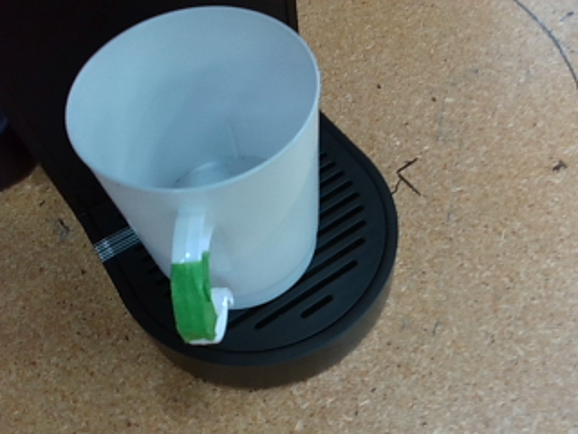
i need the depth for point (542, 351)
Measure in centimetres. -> about 22.4 cm
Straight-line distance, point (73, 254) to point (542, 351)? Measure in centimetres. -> about 21.2 cm
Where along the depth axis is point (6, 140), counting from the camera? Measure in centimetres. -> about 27.4 cm
